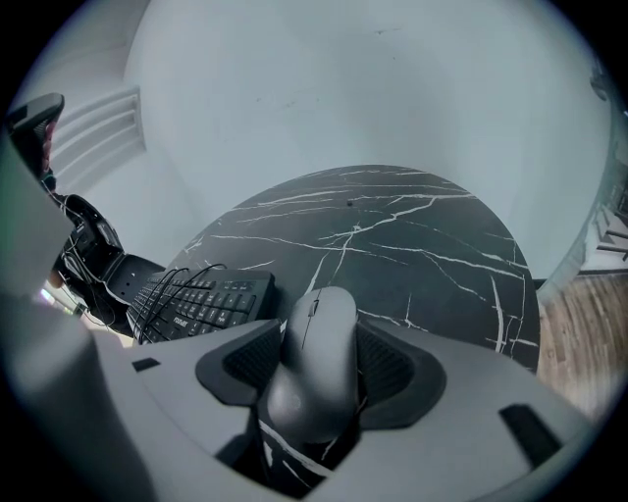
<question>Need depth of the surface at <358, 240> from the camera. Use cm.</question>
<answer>It's roughly 19.5 cm from the lens.</answer>
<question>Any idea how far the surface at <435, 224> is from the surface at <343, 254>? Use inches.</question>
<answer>That's roughly 5.3 in.</answer>
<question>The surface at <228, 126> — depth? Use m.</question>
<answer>Roughly 0.533 m from the viewpoint.</answer>
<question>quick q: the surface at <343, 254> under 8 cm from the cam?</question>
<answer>no</answer>
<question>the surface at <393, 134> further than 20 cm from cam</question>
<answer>yes</answer>
